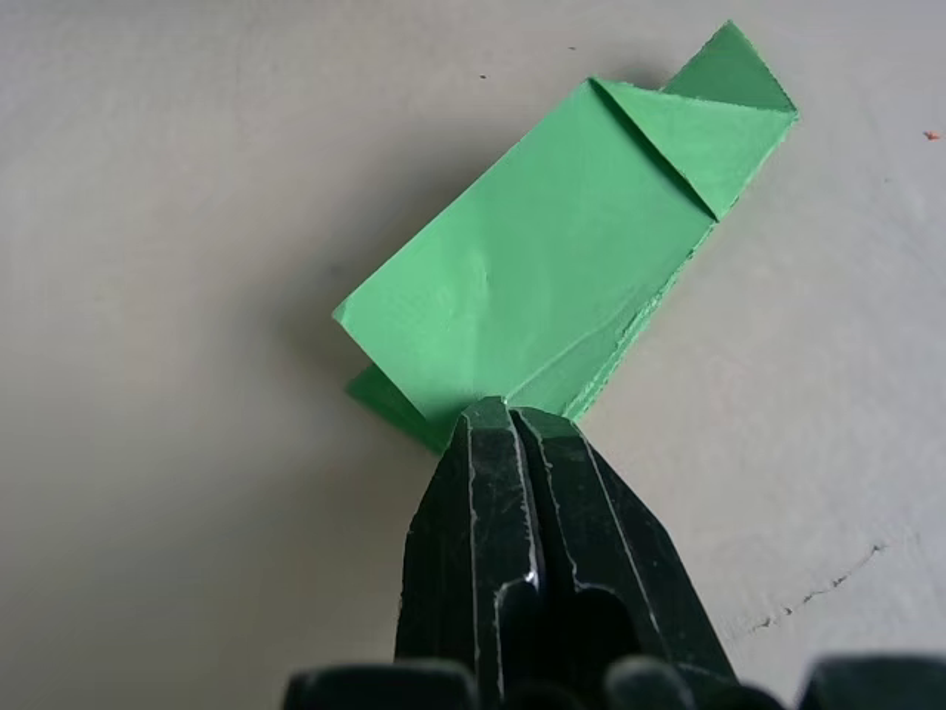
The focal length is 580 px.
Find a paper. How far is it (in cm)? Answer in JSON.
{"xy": [518, 299], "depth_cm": 11.3}
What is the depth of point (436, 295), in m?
0.110
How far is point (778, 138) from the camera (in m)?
0.134
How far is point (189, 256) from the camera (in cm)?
12.7
